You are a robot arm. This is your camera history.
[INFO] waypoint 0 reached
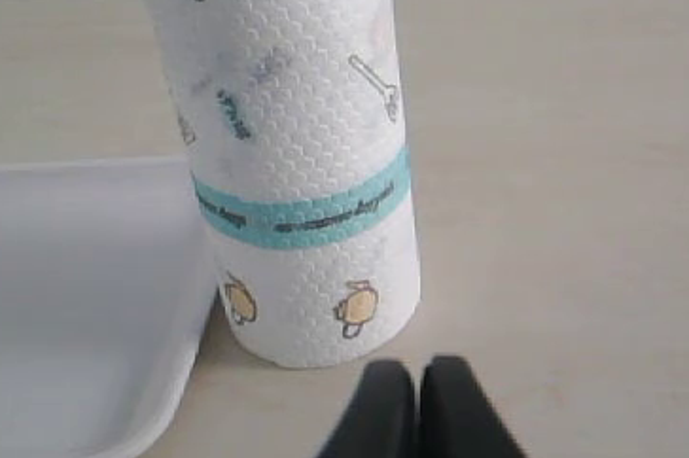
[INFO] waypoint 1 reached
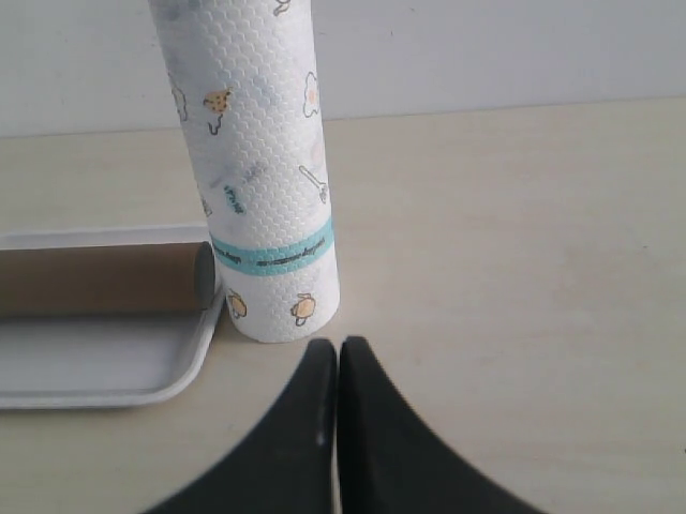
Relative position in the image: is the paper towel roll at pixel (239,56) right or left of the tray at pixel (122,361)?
Right
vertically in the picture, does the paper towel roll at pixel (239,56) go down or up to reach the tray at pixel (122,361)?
Down
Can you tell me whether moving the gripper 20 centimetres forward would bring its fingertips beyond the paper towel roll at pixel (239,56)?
Yes
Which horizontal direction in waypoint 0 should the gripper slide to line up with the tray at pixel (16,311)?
Left
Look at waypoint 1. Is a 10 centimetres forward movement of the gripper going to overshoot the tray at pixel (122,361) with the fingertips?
No
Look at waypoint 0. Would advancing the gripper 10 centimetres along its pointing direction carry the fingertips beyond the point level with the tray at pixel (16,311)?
No
